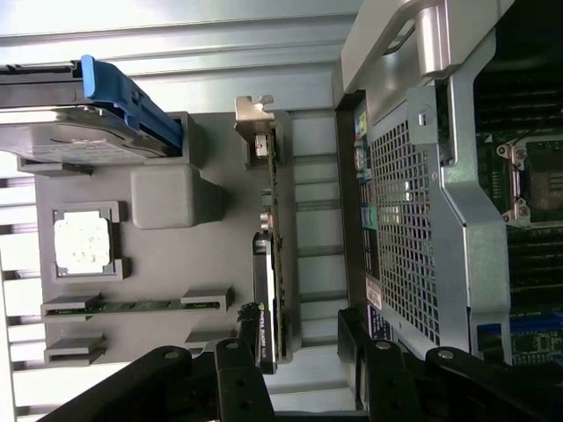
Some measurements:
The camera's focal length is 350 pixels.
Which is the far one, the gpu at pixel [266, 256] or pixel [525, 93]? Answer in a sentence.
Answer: Between the gpu at pixel [266, 256] and pixel [525, 93], the object deeper in the scene is pixel [525, 93].
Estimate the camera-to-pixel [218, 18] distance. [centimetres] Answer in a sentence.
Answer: From where the picture was taken, pixel [218, 18] is about 29.5 centimetres away.
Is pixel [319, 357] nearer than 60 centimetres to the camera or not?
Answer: Yes.
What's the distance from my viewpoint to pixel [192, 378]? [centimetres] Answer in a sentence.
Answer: Seen from the camera, pixel [192, 378] lies at a depth of 9.3 centimetres.
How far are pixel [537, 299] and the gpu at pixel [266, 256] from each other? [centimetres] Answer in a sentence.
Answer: A straight line from pixel [537, 299] to the gpu at pixel [266, 256] would be 23.6 centimetres long.
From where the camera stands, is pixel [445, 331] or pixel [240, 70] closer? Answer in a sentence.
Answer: In the comparison between pixel [445, 331] and pixel [240, 70], the closer to the camera is pixel [445, 331].
